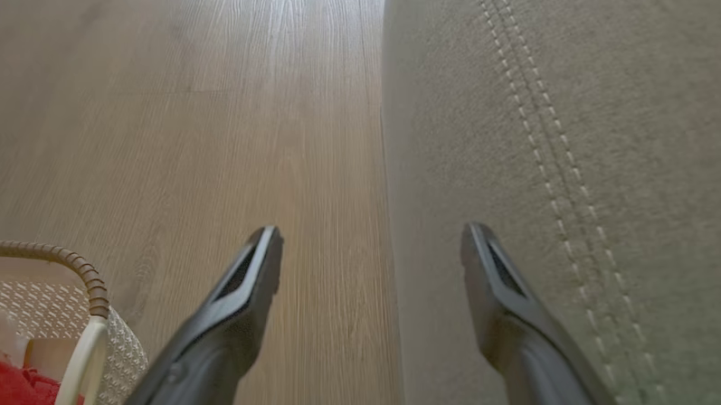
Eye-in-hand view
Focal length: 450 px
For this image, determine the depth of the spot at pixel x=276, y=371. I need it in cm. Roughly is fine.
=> 42 centimetres
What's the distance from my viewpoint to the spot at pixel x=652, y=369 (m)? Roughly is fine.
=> 0.10 metres
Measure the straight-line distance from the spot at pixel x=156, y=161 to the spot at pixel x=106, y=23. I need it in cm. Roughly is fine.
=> 33 centimetres
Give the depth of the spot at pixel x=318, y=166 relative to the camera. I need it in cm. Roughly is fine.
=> 54 centimetres
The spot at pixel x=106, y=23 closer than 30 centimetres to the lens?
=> no
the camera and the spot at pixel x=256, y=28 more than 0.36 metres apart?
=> yes
